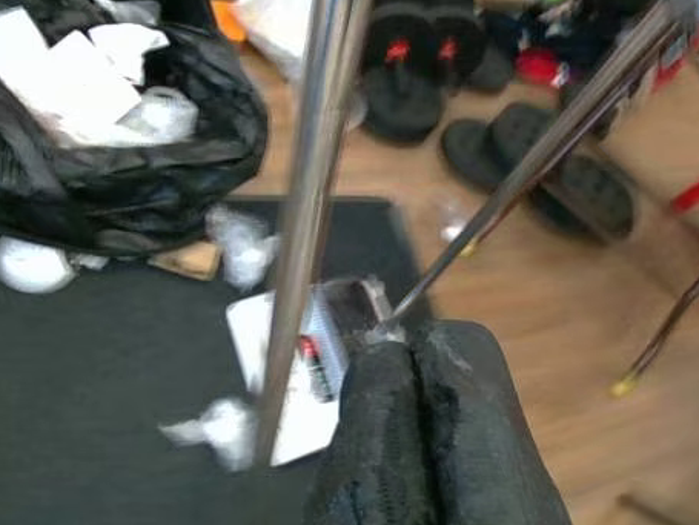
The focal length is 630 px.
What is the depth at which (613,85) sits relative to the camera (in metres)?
0.612

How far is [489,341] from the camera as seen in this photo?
0.302 ft

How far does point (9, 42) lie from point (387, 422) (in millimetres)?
961

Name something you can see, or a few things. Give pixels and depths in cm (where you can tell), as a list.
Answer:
- black rubbish bag (68, 132): 83.3 cm
- pole (306, 165)

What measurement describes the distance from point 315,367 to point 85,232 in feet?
1.191

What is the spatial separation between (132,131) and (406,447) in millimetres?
887

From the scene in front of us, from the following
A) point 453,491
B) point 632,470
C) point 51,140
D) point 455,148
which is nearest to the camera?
point 453,491

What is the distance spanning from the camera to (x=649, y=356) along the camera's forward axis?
1.069 m

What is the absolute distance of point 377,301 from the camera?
943 millimetres

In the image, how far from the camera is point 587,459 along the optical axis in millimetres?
997

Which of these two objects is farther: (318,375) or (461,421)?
(318,375)

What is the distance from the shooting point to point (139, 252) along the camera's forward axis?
0.906 metres

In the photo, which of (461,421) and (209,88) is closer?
(461,421)

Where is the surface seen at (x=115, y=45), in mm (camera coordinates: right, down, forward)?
(-325, -305, 880)

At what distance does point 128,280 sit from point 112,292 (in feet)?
0.093

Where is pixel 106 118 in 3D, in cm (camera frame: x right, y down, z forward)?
(-32.8, -19.6, 85.7)

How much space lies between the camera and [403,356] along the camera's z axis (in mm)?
95

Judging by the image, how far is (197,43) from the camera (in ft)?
2.946
